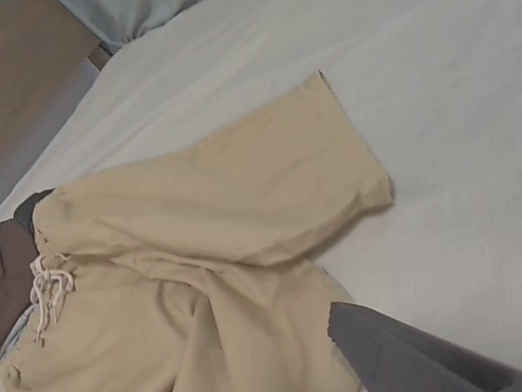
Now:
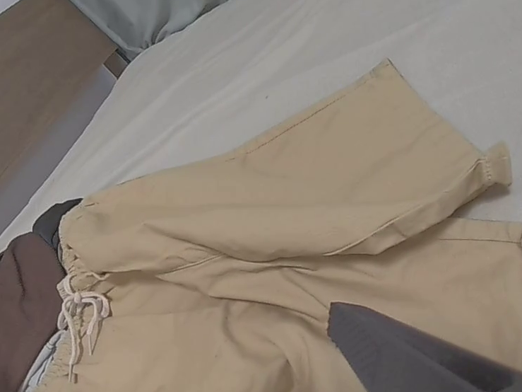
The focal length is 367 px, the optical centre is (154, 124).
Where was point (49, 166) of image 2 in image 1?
[30, 159]
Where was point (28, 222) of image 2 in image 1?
[10, 210]
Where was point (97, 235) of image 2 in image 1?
[62, 223]
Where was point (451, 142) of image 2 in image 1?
[355, 151]
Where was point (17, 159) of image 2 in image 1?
[2, 150]
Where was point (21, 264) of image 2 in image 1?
[2, 248]
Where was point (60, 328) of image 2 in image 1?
[32, 302]
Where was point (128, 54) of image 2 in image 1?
[110, 48]
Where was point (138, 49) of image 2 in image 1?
[120, 44]
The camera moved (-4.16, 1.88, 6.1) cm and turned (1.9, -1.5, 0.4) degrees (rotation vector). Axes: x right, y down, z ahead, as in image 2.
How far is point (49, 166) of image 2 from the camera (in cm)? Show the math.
Same point in image 1: (30, 159)
Lens distortion: small
Without the rotation = (30, 159) rotated by (-1.9, 1.5, -0.4) degrees = (40, 172)
Shift in x = 40 − 49 = -9 px, too small to triangulate
Depth ≈ 114.6 cm
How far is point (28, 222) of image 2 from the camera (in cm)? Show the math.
Same point in image 1: (10, 210)
Lens distortion: too large to triangulate
Depth ≈ 81.0 cm
